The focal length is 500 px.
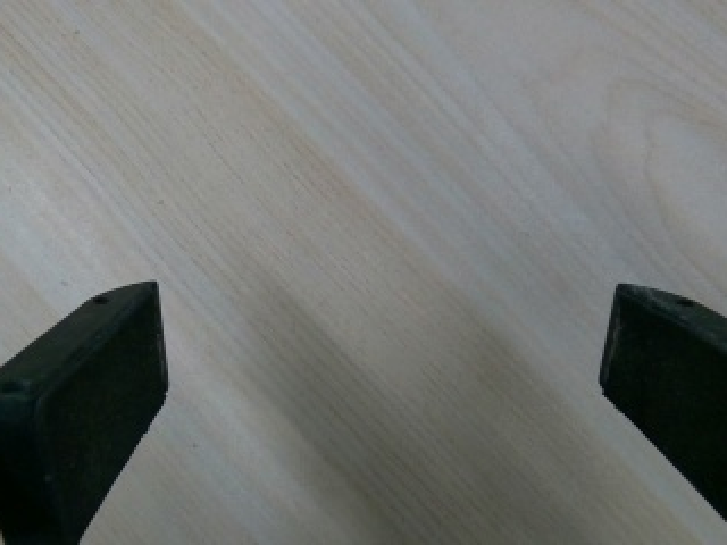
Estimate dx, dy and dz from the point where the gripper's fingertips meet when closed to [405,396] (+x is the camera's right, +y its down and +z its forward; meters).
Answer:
(0.007, 0.025, 0.012)

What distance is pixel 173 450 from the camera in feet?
0.40

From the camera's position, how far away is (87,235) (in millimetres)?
127

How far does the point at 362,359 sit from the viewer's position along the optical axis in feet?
0.41

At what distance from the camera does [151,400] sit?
0.08 metres

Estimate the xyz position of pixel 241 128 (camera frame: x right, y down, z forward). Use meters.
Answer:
(-0.033, -0.039, 0.130)

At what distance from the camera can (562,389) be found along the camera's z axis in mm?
126

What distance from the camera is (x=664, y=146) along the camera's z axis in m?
0.13

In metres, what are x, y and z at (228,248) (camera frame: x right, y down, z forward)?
(-0.035, -0.006, 0.128)

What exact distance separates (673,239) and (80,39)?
0.548 feet

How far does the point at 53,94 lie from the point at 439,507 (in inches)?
5.88

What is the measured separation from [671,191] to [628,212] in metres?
0.01

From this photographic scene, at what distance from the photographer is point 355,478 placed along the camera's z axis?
4.85 inches

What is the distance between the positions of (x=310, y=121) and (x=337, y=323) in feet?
0.18

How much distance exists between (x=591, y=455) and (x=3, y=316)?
155mm

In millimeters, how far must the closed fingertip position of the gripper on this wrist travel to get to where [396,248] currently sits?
21

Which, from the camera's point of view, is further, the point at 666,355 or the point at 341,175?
the point at 341,175

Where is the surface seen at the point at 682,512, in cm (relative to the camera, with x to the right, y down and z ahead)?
(7.8, 5.9, 12.4)

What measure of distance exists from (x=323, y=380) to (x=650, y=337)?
0.07m

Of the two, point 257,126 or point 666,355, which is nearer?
point 666,355

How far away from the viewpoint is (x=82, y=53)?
0.432 ft

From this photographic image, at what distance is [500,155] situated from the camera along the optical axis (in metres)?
0.13

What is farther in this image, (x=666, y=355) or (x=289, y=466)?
(x=289, y=466)

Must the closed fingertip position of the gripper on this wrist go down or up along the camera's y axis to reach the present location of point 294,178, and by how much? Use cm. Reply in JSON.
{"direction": "up", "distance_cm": 3.1}

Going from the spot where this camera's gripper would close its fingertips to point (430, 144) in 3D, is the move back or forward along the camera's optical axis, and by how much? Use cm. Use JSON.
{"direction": "forward", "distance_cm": 1.8}
